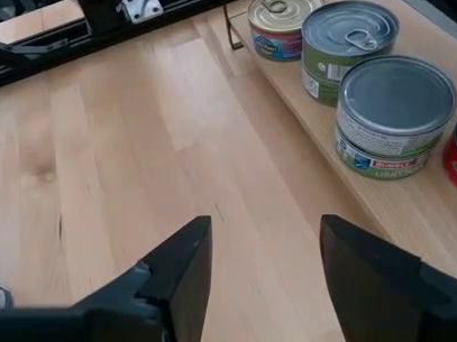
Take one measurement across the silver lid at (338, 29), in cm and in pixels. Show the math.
Actual span: about 8.4 cm
Edge pixels: (302, 29), (398, 29)
Span in pixels = 398 - 302 = 96 px
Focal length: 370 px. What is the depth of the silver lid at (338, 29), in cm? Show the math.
Depth = focal length * actual span / span in pixels = 370 * 8.4 / 96 = 32.4 cm
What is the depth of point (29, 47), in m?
0.54
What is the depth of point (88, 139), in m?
0.46
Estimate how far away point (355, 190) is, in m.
0.32
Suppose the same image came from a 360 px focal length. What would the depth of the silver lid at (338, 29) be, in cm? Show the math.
Depth = focal length * actual span / span in pixels = 360 * 8.4 / 96 = 31.5 cm
